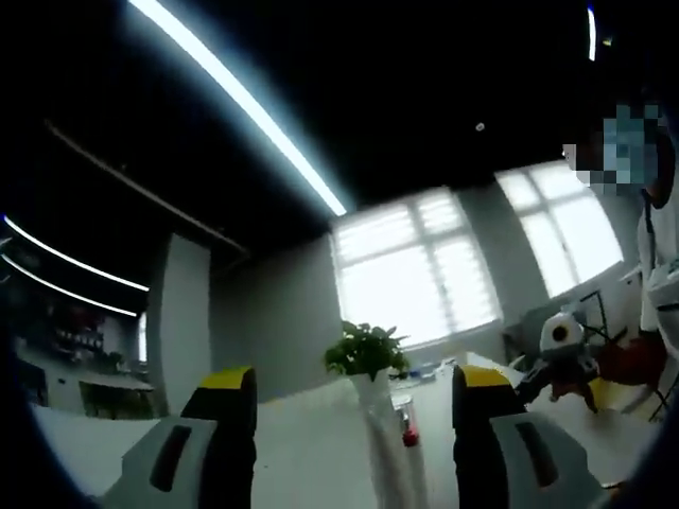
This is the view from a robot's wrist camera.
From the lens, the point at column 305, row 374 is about 2.4 metres away.
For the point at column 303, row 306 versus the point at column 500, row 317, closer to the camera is the point at column 500, row 317.
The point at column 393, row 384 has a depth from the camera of 1.1 metres.
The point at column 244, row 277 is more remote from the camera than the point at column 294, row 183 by 0.8 metres.
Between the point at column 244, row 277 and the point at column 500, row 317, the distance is 3.5 metres.
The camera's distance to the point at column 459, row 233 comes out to 2.4 metres.
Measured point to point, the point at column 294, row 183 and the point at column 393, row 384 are 2.3 metres apart.
